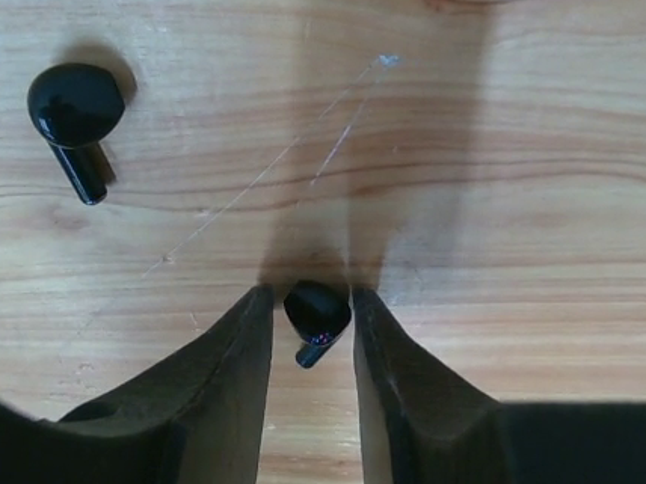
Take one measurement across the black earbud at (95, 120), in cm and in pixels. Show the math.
Real size ≈ 1.7 cm
Endpoints: (52, 148), (124, 103)
Size in the image = sqrt((124 - 52)^2 + (148 - 103)^2) = 85 px
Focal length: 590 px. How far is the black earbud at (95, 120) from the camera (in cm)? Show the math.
Depth = focal length * real size / size in the image = 590 * 1.7 / 85 = 11.8 cm
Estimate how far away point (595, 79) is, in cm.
10.8
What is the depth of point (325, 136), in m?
0.12
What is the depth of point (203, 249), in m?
0.14
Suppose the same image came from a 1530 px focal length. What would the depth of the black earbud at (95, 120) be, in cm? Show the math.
Depth = focal length * real size / size in the image = 1530 * 1.7 / 85 = 30.6 cm
